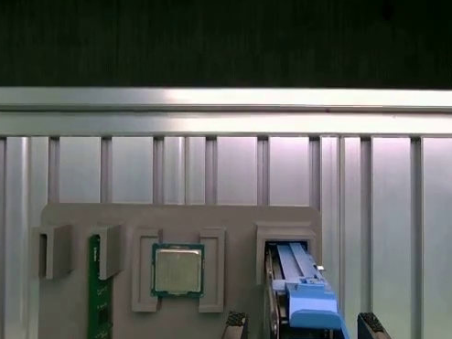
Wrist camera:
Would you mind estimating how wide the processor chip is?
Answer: 0.034 metres
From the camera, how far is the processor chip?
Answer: 0.251 metres
